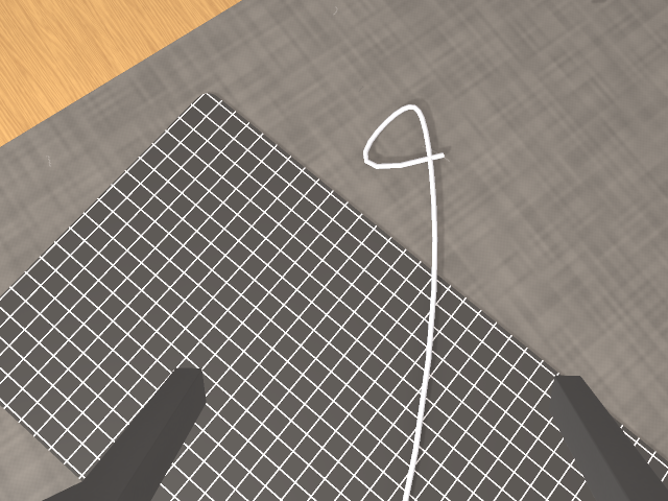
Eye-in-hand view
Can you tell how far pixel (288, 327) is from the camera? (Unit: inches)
10.8 in
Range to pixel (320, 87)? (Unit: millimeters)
303 mm
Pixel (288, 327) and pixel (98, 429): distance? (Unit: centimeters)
11.8 cm
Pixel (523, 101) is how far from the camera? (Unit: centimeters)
29.4 cm
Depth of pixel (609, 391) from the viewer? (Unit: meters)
0.259 m
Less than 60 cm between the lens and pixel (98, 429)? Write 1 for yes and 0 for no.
1
